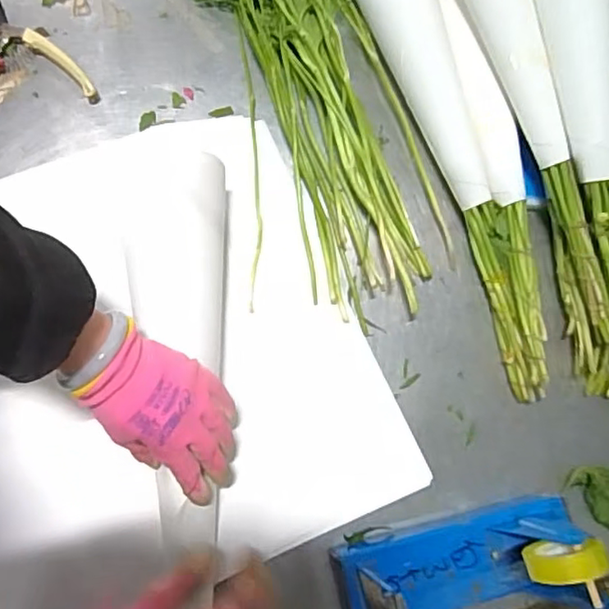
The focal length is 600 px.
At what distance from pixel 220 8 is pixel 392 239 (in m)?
0.31

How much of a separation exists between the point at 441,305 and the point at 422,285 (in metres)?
0.03

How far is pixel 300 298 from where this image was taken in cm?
57.6

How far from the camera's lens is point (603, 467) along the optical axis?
1.957 ft

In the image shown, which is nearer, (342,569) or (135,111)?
(342,569)

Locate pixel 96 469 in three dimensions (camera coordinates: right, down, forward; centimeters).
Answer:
(-18.3, 14.1, 51.9)

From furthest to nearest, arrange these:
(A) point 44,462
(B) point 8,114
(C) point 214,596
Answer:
(B) point 8,114, (A) point 44,462, (C) point 214,596

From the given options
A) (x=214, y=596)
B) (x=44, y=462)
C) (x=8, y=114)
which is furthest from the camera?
(x=8, y=114)

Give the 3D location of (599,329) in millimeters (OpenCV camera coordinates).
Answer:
(259, 18, 574)

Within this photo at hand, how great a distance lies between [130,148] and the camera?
1.907 feet

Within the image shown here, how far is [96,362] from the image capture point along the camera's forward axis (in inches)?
16.41

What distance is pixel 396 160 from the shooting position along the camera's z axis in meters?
0.62

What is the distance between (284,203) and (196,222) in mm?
90

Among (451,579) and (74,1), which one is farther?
(74,1)

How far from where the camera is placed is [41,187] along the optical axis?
56.1cm

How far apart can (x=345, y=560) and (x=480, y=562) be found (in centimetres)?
11.1

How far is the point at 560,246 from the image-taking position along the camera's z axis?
0.60 metres

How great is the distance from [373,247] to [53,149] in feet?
1.10

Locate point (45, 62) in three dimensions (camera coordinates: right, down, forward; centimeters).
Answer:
(-27.6, -25.8, 58.4)

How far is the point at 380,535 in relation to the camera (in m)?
0.56

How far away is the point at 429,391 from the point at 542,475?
123mm

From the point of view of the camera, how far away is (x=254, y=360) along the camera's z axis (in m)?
0.56
